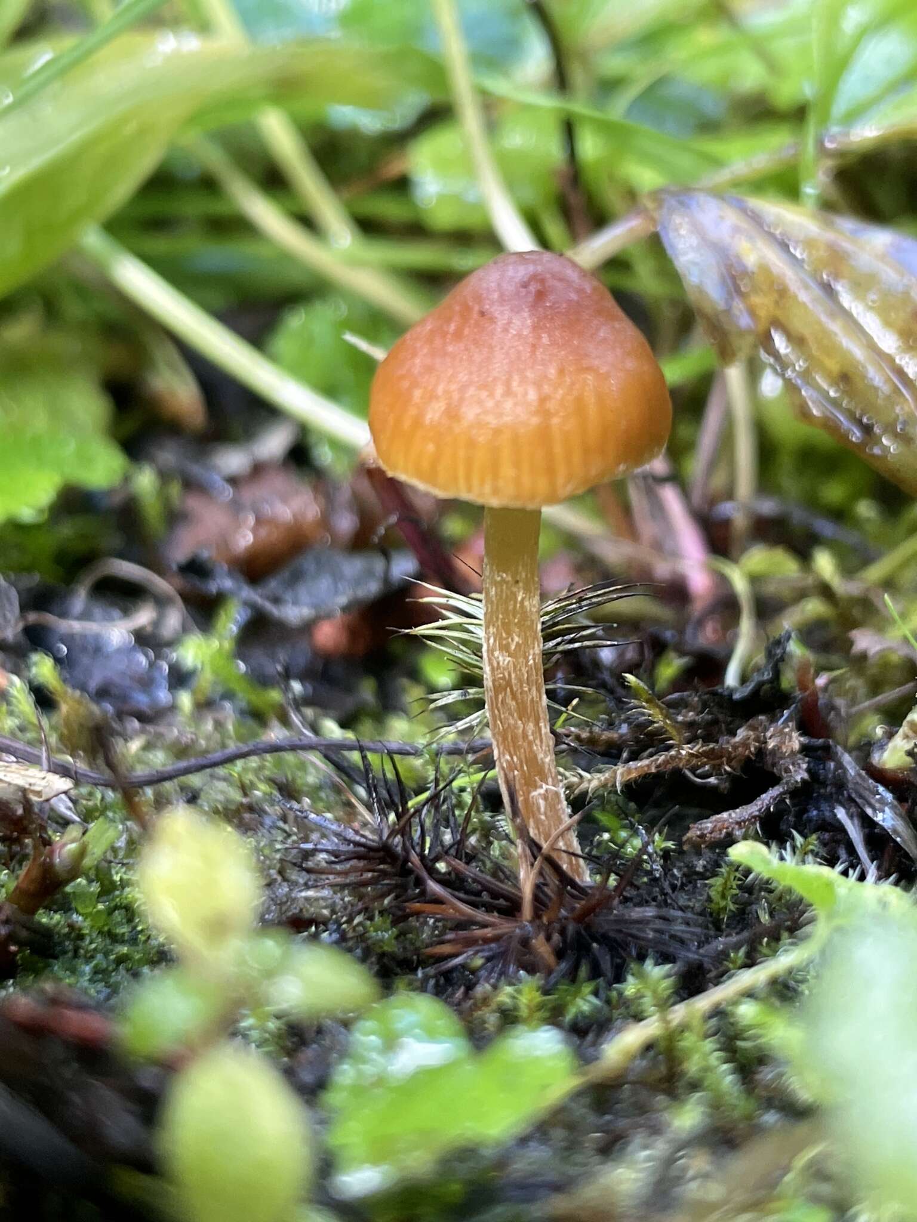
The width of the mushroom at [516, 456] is 2 centimetres.
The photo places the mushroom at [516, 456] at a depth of 7 centimetres.
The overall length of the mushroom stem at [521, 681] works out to 3 centimetres.
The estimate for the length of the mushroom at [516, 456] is 4 centimetres.
